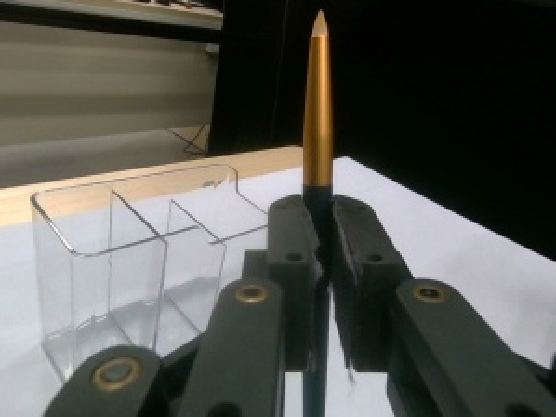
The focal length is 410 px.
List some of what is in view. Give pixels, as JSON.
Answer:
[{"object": "upright pen", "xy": [317, 121]}]

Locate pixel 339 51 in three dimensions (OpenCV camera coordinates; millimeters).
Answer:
(219, -562, 1430)

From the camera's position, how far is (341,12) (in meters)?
1.399

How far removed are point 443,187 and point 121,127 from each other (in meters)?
1.250

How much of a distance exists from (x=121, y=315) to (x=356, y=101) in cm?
134.2

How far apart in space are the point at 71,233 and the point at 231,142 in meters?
1.437

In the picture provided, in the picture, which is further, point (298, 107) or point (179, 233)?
point (298, 107)

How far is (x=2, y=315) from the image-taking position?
254 millimetres

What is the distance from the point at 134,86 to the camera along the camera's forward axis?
160.0 cm

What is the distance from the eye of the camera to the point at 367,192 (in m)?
0.563

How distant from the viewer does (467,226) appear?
0.535 m

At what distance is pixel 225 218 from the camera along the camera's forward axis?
28.9 cm

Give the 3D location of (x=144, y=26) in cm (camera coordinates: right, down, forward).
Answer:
(-36.1, -49.0, 108.1)

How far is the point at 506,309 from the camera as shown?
386 mm

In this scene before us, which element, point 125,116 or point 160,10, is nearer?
point 160,10

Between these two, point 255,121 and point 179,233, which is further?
point 255,121

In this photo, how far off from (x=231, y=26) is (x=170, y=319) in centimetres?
128.2

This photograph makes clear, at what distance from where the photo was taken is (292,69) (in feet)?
4.857
